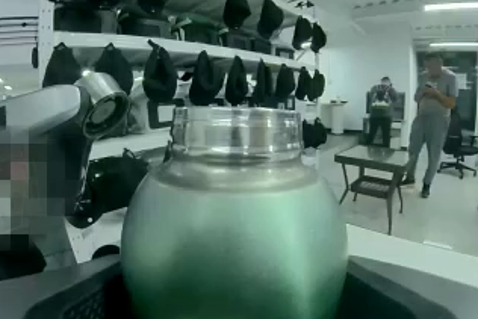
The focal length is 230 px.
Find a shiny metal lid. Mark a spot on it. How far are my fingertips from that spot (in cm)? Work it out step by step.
Where the fingertips would meet: pixel (218, 251), depth ≈ 10.7 cm
Shiny metal lid: pixel (253, 144), depth ≈ 6.1 cm
Forward = object depth - fingertip depth = 6.1 - 10.7 = -4.6 cm
Right of the fingertips ≈ 1.2 cm
Down from the fingertips ≈ -5.3 cm
Total distance = sqrt(forward^2 + right^2 + down^2) = sqrt((-4.6)^2 + 1.2^2 + (-5.3)^2) = 7.1 cm
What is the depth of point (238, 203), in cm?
5.6
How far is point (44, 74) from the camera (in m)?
0.618
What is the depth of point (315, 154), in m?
1.978
